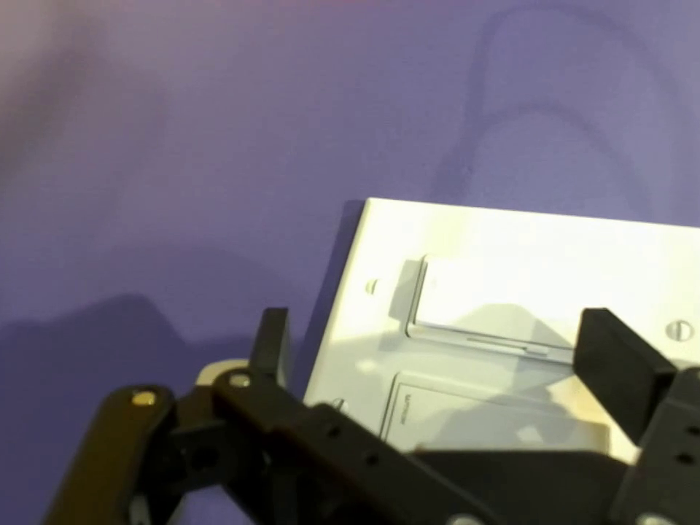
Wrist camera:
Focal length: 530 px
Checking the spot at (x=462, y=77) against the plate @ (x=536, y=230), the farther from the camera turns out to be the spot at (x=462, y=77).
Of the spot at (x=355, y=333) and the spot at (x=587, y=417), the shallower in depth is the spot at (x=587, y=417).
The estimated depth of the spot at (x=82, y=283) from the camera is 214 millimeters.
